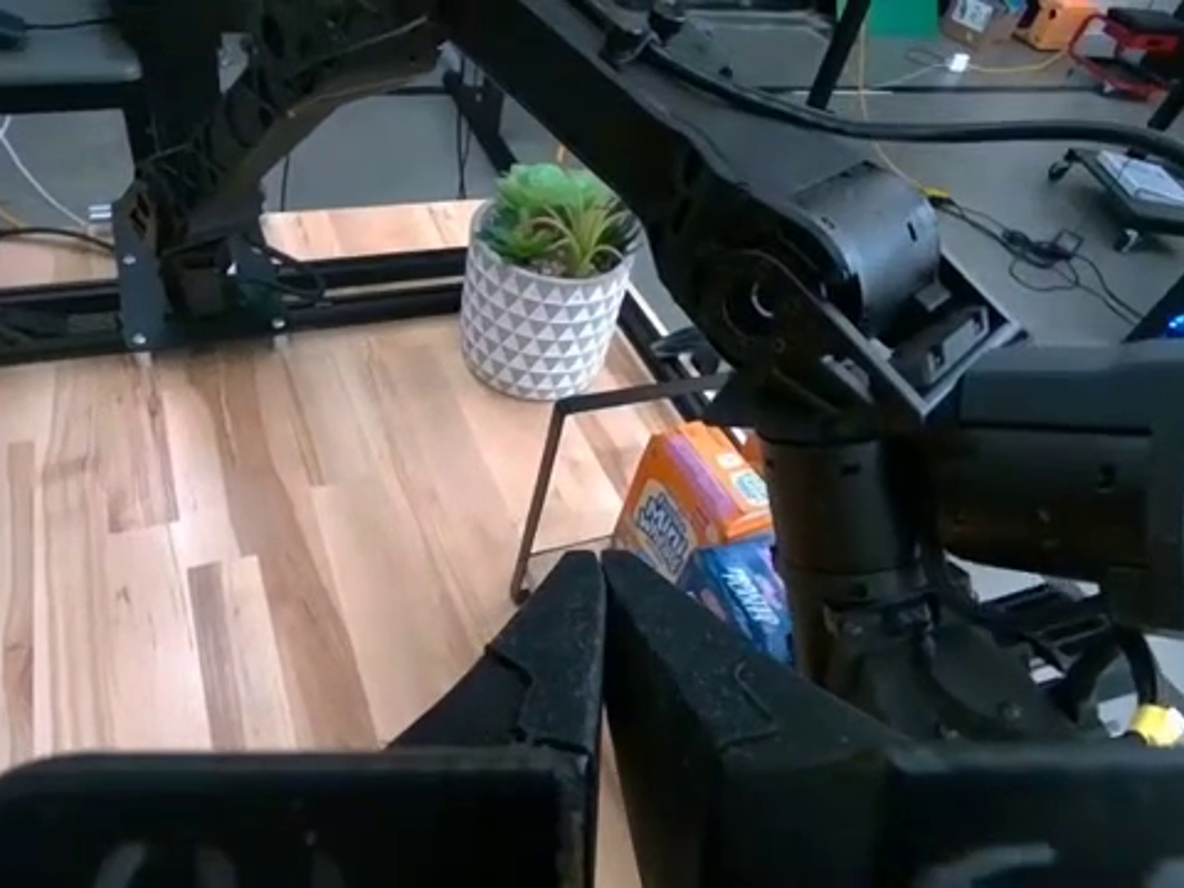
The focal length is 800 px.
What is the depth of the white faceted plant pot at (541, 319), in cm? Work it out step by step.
Physical size ≈ 12.4 cm
Opposite edges: (465, 289), (611, 337)
Size in the image = √((611 − 465)² + (337 − 289)²) = 154 px
Depth = focal length × physical size / size in the image = 800 × 12.4 / 154 = 64.4 cm
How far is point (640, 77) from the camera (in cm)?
27.5
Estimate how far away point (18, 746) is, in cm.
43.2
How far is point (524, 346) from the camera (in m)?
0.642
